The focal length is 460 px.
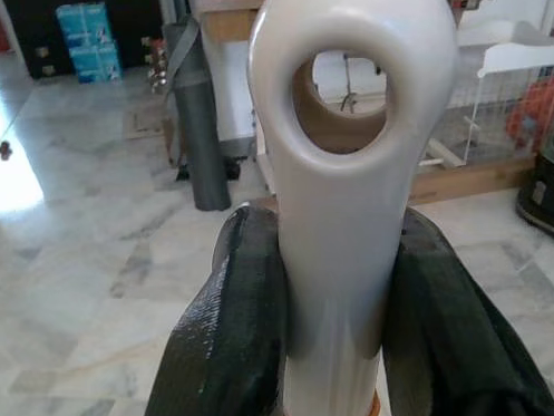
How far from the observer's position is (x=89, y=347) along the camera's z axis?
3.737 ft

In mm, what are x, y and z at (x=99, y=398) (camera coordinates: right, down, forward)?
(-390, 421, 1019)

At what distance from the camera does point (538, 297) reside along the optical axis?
1180 millimetres

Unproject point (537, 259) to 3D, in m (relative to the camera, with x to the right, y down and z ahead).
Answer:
(0.766, 0.151, 1.305)

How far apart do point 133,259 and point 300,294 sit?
1418 mm

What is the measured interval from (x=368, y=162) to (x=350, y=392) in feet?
0.176

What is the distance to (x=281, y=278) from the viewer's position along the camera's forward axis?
0.241ft

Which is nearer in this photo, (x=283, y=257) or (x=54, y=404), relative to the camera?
(x=283, y=257)

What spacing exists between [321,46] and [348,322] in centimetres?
4.6

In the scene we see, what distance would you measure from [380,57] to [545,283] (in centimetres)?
138.5

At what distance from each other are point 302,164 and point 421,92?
0.061ft

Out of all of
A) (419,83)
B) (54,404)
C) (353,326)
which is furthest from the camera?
(54,404)

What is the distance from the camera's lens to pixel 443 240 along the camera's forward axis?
8.2cm

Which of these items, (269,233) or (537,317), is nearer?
(269,233)

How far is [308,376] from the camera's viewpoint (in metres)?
0.090

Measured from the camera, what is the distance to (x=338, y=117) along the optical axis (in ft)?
0.235

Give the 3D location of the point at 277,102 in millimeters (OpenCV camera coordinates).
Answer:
(0, -14, 62)

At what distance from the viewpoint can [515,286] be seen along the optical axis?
1.218m

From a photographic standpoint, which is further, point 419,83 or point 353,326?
point 353,326

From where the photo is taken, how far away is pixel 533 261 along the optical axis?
1296 millimetres

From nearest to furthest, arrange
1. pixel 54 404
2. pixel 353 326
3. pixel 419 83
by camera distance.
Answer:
1. pixel 419 83
2. pixel 353 326
3. pixel 54 404

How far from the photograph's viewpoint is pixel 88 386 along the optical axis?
104.7cm

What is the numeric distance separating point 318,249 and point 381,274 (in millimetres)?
13
